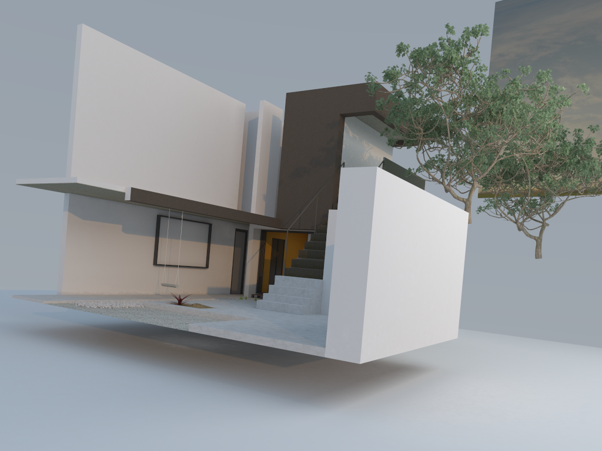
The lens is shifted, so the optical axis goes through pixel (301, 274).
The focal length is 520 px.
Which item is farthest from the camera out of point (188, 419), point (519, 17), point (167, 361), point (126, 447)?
point (519, 17)

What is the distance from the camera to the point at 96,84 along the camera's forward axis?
1142 cm

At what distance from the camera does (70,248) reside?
11229mm

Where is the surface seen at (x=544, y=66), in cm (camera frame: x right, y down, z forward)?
(1029, -883, 2196)

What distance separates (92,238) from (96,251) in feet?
0.98

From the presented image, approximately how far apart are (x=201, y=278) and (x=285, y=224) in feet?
9.42

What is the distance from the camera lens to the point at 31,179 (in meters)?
10.0

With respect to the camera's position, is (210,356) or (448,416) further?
(210,356)

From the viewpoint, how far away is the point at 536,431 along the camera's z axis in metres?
6.25

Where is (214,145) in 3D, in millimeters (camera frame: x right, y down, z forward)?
(-2449, -3677, 14759)

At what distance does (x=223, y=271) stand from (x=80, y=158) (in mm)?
5464

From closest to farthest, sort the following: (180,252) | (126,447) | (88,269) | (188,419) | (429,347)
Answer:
(126,447), (188,419), (88,269), (429,347), (180,252)

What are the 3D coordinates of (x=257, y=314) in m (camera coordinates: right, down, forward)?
(-0.82, 0.76, 9.88)

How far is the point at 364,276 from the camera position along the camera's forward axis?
620 centimetres

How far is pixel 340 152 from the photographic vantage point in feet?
44.9

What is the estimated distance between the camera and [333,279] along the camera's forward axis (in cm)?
642

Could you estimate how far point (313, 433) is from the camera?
5458 mm

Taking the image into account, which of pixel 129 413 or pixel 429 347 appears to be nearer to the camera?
pixel 129 413

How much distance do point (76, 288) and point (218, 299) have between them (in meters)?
3.49

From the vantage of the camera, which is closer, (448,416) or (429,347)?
(448,416)

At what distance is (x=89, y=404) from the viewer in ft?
19.1

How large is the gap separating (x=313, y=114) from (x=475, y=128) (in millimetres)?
4770

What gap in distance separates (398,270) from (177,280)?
8.37 metres
